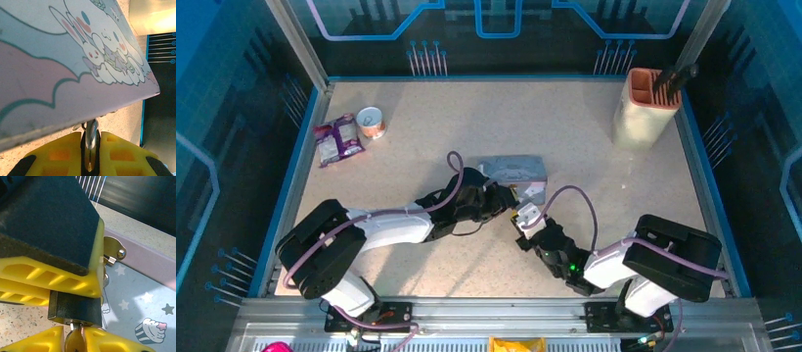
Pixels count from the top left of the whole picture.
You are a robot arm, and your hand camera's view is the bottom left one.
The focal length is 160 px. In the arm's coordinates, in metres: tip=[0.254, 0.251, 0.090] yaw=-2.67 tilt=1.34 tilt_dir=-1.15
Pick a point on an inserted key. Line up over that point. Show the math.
Inserted key: pixel (73, 350)
Going straight down, the gripper lands at: (73, 334)
Offset right in the picture ≈ -0.001 m
Offset up in the picture ≈ -0.014 m
Picture right, in the arm's axes = (cos(yaw), sin(yaw)) = (cos(-2.67), sin(-2.67)) = (-0.891, -0.454)
Picture up, in the arm's axes = (-sin(yaw), cos(yaw)) = (0.454, -0.891)
Move = offset right × picture right + offset up × picture up = -0.001 × (-0.891, -0.454) + (-0.014) × (0.454, -0.891) = (-0.005, 0.013) m
New position = tip + move = (0.254, 0.251) + (-0.005, 0.013) = (0.249, 0.264) m
Distance to move = √((-0.005)² + 0.013²) = 0.014 m
Lined up already (within 0.02 m)? 0.014 < 0.02, so yes
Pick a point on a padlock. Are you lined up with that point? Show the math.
Padlock: pixel (74, 307)
Going straight down, the gripper lands at: (73, 334)
Offset right in the picture ≈ -0.004 m
Offset up in the picture ≈ 0.001 m
Picture right, in the arm's axes = (cos(yaw), sin(yaw)) = (cos(-2.67), sin(-2.67)) = (-0.891, -0.454)
Picture up, in the arm's axes = (-sin(yaw), cos(yaw)) = (0.454, -0.891)
Move = offset right × picture right + offset up × picture up = -0.004 × (-0.891, -0.454) + 0.001 × (0.454, -0.891) = (0.004, 0.001) m
New position = tip + move = (0.254, 0.251) + (0.004, 0.001) = (0.258, 0.252) m
Distance to move = √(0.004² + 0.001²) = 0.004 m
Lined up (within 0.02 m)? 0.004 < 0.02, so yes
